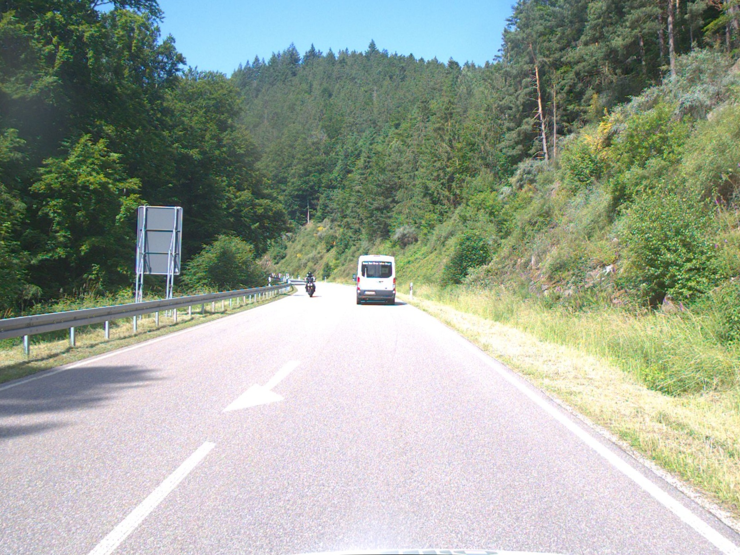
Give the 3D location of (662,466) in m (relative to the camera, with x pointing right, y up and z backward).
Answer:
(2.43, -1.50, -6.13)

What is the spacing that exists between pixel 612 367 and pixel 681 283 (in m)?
4.80

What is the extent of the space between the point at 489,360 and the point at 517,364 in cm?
75

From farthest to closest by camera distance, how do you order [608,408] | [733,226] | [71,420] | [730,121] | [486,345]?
1. [730,121]
2. [733,226]
3. [486,345]
4. [608,408]
5. [71,420]

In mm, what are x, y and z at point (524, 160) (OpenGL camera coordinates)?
(14882, 10791, -71551)

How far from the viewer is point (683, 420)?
755 cm

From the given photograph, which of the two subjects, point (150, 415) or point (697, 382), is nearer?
point (150, 415)

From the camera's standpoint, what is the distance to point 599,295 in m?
22.2

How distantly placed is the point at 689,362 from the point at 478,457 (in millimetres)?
7034

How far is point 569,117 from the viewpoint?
78.3 meters

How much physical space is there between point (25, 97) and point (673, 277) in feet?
110

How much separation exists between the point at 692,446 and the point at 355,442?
10.00ft

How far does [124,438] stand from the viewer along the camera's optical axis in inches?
279

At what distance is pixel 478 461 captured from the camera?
245 inches

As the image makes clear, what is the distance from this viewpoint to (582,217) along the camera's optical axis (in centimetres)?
3321

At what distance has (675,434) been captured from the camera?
718 centimetres

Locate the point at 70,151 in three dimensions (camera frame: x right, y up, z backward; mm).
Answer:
(-15428, 6169, -39102)

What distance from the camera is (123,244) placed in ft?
135

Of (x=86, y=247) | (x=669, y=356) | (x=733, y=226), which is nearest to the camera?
(x=669, y=356)

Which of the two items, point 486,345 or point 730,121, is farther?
point 730,121

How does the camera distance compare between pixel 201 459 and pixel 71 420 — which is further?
pixel 71 420

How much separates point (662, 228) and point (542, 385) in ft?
26.6

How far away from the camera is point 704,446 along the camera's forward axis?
21.7ft
